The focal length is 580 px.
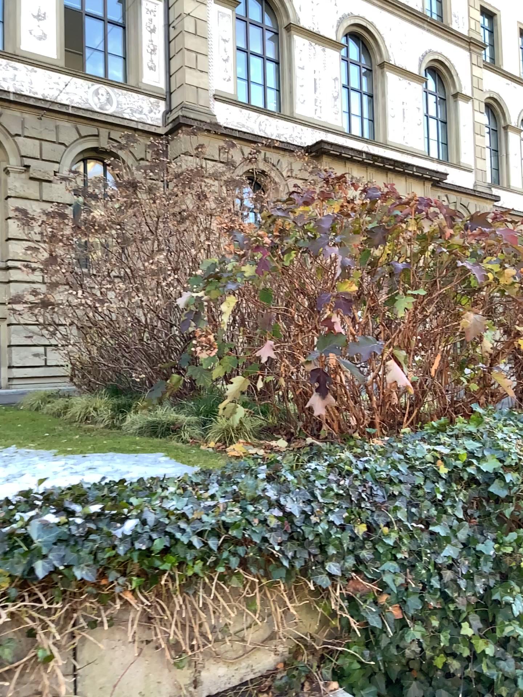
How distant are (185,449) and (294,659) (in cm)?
229

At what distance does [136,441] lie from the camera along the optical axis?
15.1 feet

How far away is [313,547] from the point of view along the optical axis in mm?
1936

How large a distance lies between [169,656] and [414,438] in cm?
149

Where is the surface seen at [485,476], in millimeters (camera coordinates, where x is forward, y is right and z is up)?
(2500, 970, -586)

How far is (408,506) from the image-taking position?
7.18ft

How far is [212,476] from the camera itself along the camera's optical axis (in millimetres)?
2232

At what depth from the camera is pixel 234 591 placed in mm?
1812

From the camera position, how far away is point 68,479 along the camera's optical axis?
2271mm

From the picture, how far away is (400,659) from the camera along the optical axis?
6.66 feet

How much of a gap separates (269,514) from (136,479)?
0.61m

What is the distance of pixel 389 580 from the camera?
1982mm

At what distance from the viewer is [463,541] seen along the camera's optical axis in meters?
2.22

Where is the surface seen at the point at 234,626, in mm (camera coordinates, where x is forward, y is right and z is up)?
(1827, -82, -902)

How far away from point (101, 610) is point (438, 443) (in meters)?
1.65

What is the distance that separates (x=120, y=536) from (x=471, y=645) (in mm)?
1408

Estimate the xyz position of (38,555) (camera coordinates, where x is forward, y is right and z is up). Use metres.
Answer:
(1.51, -0.58, -0.56)
